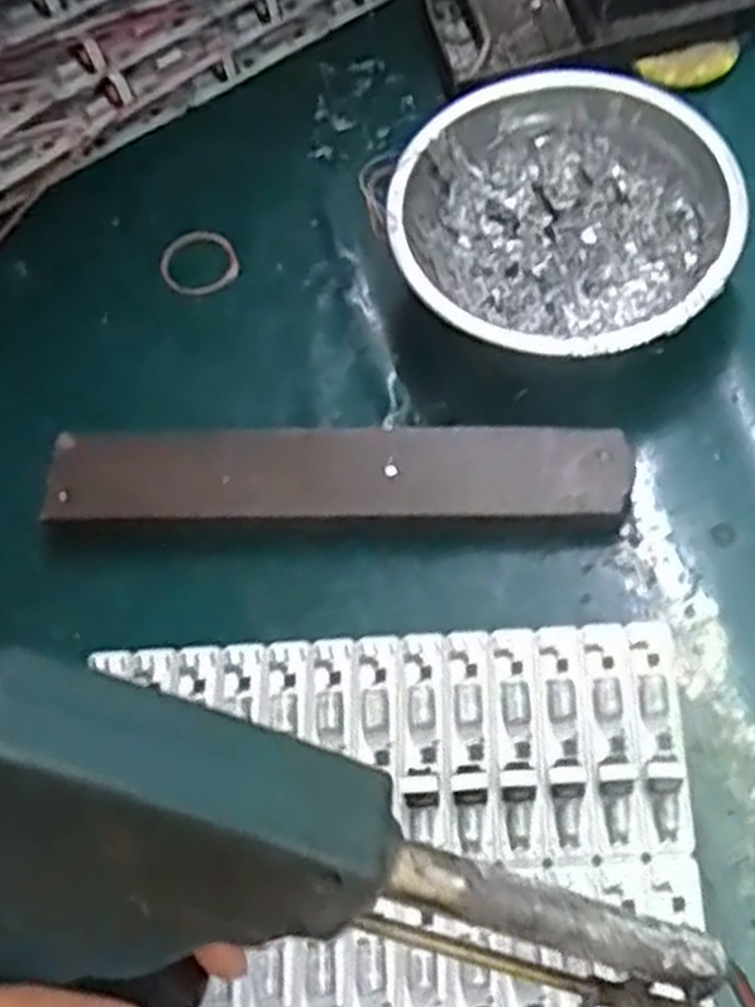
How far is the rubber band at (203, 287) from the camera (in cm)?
40.2
